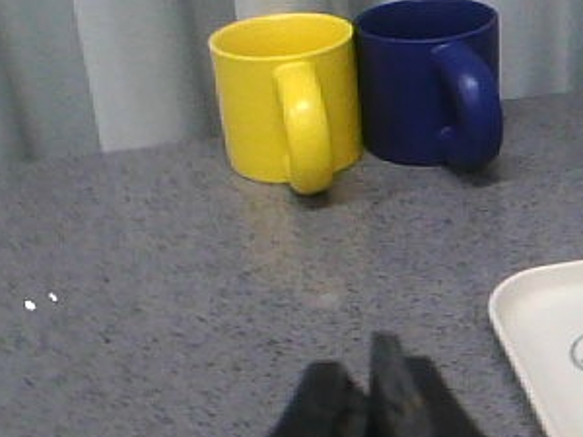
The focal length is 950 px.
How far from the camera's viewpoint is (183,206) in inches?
22.75

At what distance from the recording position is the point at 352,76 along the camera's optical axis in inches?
22.90

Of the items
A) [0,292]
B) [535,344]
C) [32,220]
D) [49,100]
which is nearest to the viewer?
[535,344]

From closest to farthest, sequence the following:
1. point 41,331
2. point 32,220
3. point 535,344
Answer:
1. point 535,344
2. point 41,331
3. point 32,220

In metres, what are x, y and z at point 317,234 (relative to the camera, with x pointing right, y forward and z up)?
(0.015, 0.525, -0.009)

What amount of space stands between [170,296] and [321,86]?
0.157 metres

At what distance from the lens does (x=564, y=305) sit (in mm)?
432

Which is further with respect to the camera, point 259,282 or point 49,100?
point 49,100

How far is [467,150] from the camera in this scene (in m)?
0.546

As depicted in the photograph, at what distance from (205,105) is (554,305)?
0.324 meters

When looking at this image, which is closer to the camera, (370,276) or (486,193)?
(370,276)

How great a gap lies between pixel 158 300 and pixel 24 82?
26.0 centimetres

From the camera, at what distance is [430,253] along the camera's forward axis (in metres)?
0.493

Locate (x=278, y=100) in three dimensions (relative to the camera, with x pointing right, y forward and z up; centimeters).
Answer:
(-0.7, 55.0, 6.8)

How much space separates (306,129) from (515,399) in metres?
0.205

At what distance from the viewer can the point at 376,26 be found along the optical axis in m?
0.613

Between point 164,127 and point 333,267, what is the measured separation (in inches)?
8.75

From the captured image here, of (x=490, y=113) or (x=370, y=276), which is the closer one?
(x=370, y=276)

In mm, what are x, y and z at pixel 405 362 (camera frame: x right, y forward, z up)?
(14, 115, -17)

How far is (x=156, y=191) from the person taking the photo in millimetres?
602

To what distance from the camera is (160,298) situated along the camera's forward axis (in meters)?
0.487

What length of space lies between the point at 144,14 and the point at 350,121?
155 millimetres

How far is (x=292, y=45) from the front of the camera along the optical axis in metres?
0.619
